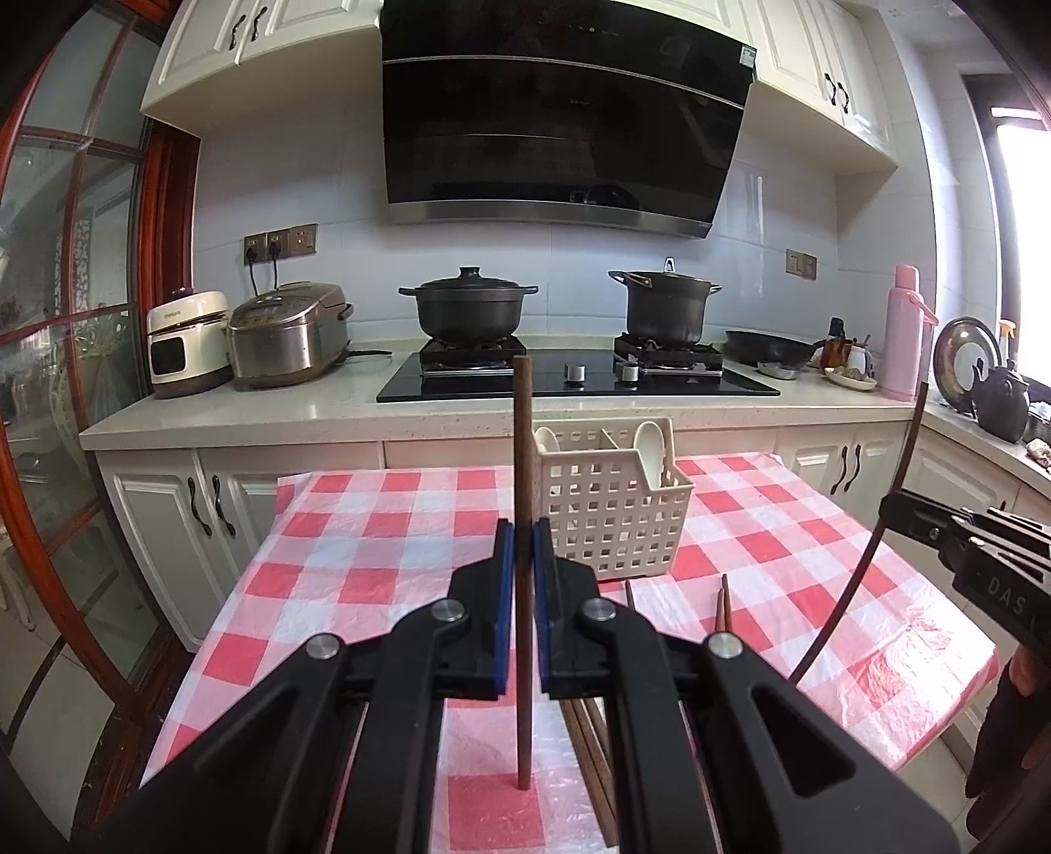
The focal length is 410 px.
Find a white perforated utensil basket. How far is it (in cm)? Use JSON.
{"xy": [611, 523], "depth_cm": 35.6}
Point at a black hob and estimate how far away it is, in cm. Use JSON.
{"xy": [410, 383], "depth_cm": 72.7}
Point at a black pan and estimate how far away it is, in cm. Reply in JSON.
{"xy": [753, 348], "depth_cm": 103.8}
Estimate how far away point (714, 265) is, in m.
1.154
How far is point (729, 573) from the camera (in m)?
0.382
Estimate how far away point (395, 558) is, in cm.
41.9
